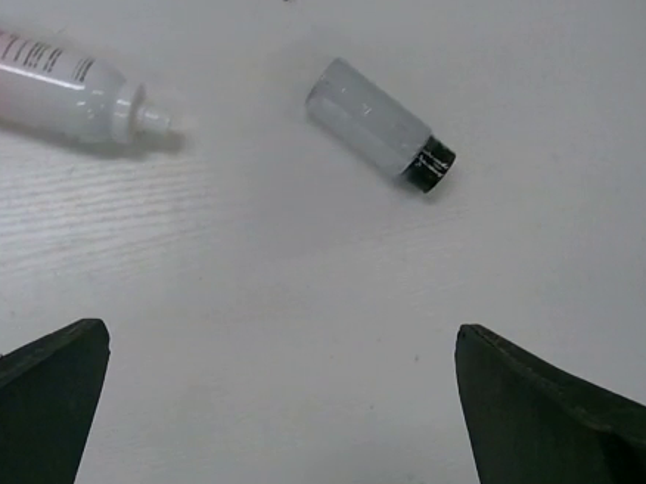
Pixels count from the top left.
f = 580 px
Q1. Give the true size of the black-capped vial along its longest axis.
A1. ~90 mm

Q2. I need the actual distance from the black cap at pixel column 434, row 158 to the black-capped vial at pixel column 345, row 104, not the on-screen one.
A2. ~59 mm

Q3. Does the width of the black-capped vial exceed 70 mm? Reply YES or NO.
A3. NO

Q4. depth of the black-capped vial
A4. ~326 mm

